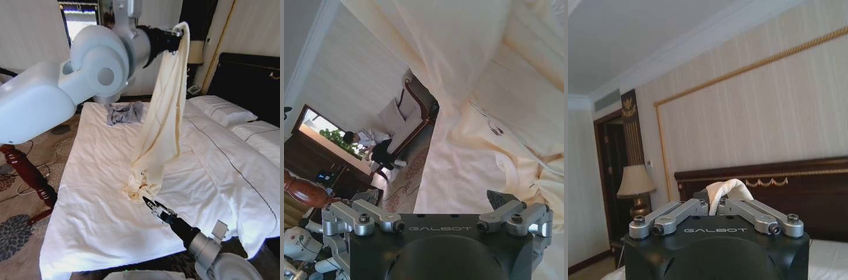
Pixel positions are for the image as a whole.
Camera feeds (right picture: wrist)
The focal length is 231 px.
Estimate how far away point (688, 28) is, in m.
2.12
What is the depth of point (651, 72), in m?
2.64
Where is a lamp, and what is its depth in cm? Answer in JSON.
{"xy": [636, 181], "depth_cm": 244.7}
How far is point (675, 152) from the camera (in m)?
2.46
